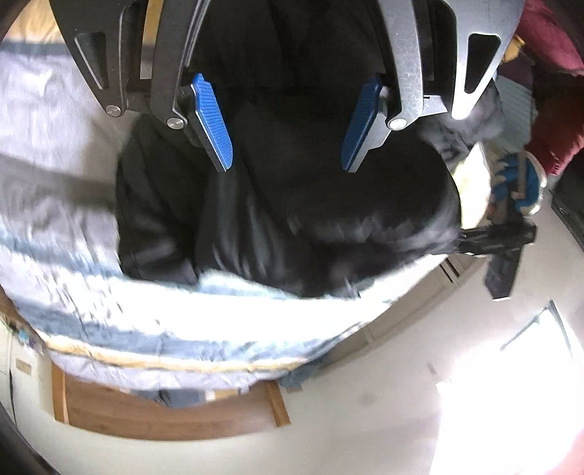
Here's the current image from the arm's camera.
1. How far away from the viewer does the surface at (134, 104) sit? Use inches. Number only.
2.4
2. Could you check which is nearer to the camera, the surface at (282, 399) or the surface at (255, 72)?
surface at (255, 72)
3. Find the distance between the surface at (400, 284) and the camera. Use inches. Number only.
31.6
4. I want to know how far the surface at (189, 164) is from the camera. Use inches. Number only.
7.7
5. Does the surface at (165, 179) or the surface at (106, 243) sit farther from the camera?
surface at (106, 243)
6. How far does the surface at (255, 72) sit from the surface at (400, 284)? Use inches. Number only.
34.6
